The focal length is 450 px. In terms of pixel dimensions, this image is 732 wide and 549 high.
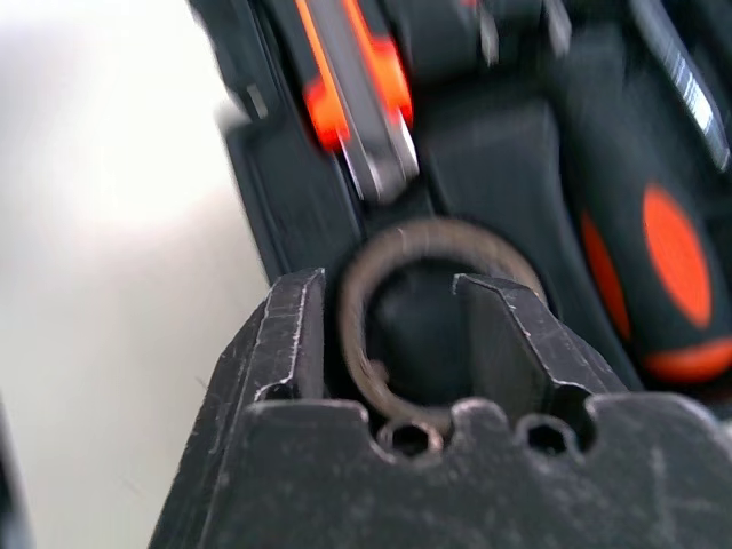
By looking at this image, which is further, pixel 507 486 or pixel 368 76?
pixel 368 76

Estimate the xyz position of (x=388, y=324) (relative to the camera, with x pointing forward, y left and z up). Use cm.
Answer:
(11.3, -0.7, -1.3)

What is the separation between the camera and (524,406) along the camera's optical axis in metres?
0.07

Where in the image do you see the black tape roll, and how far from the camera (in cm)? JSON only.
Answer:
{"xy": [434, 233], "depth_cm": 11.3}

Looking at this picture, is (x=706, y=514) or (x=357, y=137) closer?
(x=706, y=514)

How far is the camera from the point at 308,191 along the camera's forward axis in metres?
0.12

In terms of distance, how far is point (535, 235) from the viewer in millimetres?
111

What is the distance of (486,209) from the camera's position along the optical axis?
11.4 cm

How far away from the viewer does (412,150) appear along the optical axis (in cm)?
11.5

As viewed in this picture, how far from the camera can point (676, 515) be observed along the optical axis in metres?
0.05

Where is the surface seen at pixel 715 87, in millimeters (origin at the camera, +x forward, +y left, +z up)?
(116, -93, 49)

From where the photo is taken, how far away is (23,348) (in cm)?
14.3

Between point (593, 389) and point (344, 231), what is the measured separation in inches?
2.73

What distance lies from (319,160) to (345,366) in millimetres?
54

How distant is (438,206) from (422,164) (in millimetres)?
12

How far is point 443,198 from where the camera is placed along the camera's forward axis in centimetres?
11.7

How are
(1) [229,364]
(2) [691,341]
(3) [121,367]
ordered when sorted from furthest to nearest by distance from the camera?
(3) [121,367], (2) [691,341], (1) [229,364]

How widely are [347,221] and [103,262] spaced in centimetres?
8.6
